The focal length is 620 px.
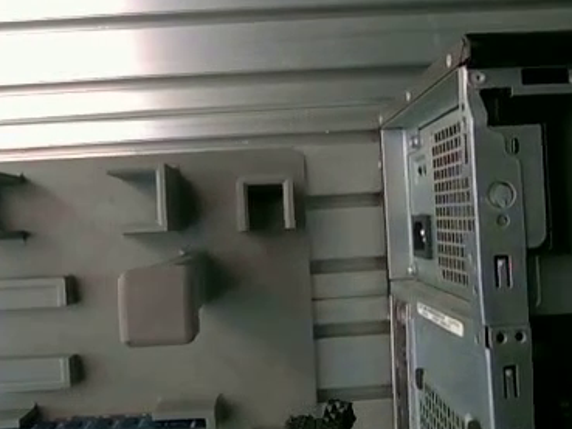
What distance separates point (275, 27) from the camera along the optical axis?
38.3cm

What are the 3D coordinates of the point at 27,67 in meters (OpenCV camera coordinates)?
(-0.162, -0.092, 0.379)

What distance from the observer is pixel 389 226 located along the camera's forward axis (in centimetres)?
37.3

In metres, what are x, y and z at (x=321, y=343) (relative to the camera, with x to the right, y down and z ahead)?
(0.022, 0.079, 0.381)

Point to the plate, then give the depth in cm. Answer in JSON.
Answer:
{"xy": [64, 219], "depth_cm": 37.1}

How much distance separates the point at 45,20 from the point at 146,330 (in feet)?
0.794

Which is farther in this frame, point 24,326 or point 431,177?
point 24,326

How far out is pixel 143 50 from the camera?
38.1 centimetres

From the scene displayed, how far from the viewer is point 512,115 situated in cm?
21.7

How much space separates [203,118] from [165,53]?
0.157 feet

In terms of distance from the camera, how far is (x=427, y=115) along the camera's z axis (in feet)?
1.011

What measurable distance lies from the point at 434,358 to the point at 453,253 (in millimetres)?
50

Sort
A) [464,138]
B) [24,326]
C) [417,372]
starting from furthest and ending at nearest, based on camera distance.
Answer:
[24,326], [417,372], [464,138]

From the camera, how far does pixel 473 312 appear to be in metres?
0.221

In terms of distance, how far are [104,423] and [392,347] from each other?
17.7 cm

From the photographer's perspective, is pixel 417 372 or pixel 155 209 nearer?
pixel 417 372

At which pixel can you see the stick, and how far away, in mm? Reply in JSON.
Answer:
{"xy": [79, 425], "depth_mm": 361}

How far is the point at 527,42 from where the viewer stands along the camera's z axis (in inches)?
8.42

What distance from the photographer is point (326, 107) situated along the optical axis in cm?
38.4
